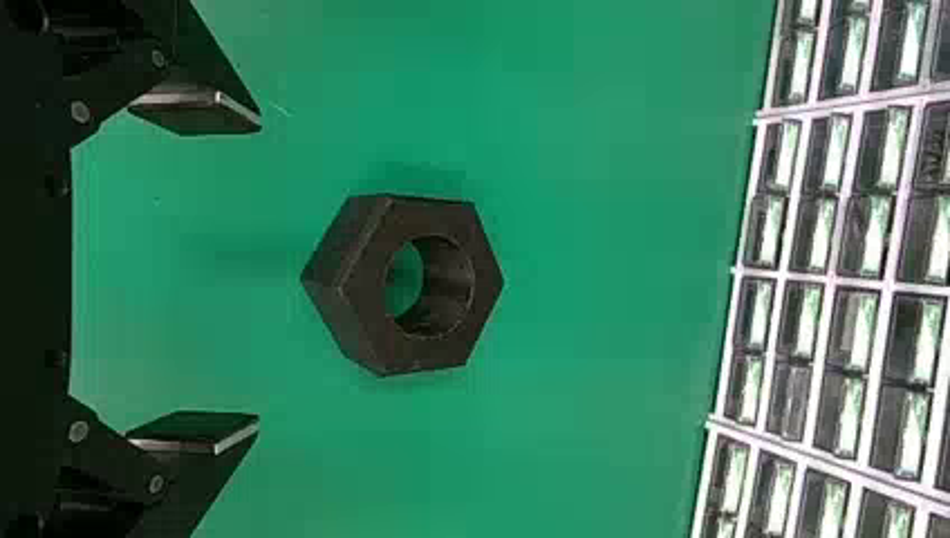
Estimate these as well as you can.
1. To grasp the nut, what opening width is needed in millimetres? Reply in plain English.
The width across the nut works out to 99 mm.
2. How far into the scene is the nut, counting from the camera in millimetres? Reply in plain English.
As far as I can tell, the nut is 220 mm from the camera.
